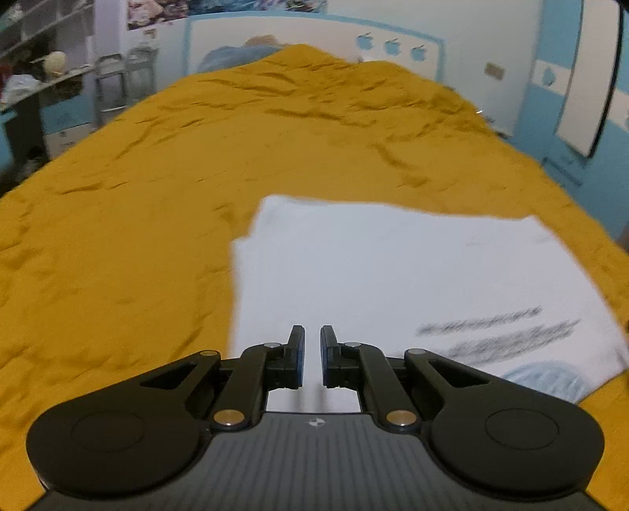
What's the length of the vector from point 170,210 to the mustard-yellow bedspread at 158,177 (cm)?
Roughly 11.6 cm

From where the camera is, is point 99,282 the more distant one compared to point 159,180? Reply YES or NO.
NO

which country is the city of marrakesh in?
marrakesh is in morocco.

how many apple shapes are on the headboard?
three apples

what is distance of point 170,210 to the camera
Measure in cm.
Roughly 34.3 cm

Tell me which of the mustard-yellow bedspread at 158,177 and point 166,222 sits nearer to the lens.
Point 166,222

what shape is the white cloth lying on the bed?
it's roughly rectangular, like a folded piece of fabric.

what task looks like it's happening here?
probably folding or handling laundry on a bed

